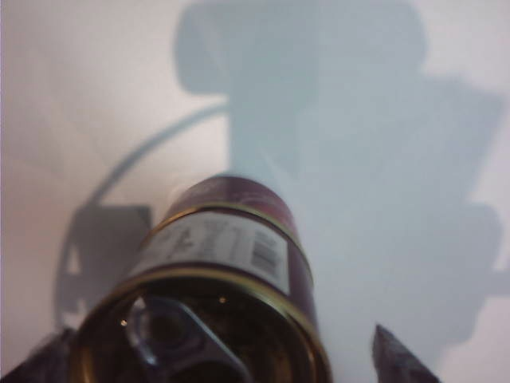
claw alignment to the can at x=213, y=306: 0.00 metres to the left, then 0.02 metres up
